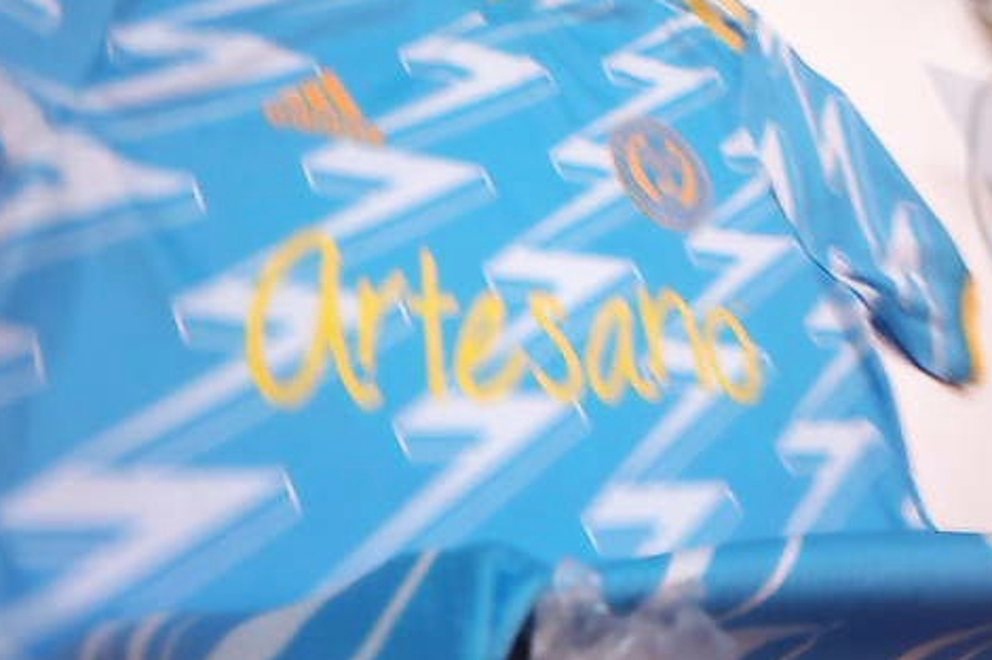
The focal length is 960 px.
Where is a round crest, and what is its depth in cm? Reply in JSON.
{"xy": [657, 169], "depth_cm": 53.9}
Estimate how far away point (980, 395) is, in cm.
64.1
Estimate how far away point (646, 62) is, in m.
0.577
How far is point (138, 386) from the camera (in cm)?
32.7
